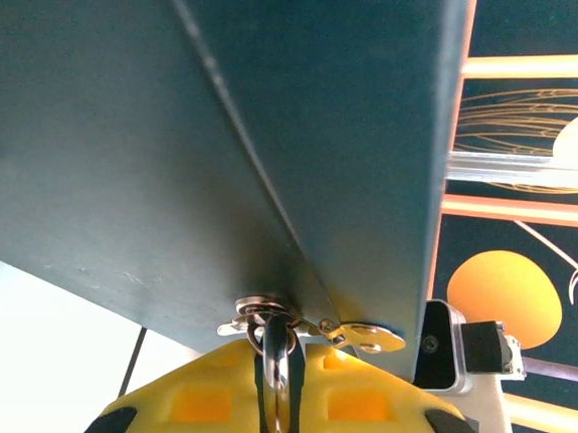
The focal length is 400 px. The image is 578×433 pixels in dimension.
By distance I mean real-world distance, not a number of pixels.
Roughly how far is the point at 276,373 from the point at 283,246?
26 millimetres

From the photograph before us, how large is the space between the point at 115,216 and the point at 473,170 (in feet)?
2.771

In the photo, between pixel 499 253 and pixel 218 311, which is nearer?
pixel 218 311

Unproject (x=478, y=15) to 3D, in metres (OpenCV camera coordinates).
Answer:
(0.245, -0.260, 0.520)

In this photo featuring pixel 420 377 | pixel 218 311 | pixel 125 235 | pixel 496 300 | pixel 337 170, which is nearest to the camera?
pixel 337 170

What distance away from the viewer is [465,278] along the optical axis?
29.16 inches

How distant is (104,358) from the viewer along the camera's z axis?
0.129 m

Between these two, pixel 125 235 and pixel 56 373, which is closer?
pixel 125 235

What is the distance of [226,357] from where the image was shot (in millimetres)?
82

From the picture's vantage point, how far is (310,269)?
69 mm

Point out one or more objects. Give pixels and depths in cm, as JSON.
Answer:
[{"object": "hasp", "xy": [359, 334], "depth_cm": 8.8}, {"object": "padlock", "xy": [273, 380], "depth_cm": 7.2}]

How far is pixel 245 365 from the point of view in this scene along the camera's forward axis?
0.078 meters

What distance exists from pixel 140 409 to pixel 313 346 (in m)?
0.039

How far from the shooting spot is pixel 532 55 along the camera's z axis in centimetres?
55.9

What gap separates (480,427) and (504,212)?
68.4cm

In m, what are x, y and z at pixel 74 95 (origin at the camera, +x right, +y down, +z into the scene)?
(-0.023, -0.013, 0.041)

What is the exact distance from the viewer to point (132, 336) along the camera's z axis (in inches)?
5.55

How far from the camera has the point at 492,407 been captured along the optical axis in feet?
0.585
